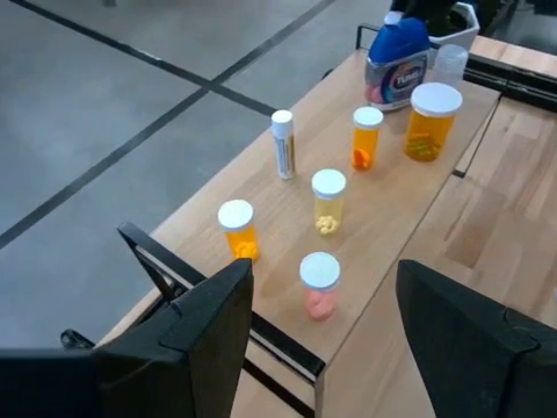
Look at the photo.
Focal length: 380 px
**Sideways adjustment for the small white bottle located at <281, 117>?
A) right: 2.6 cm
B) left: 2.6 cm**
B

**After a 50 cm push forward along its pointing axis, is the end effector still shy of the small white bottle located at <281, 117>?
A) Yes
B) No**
B

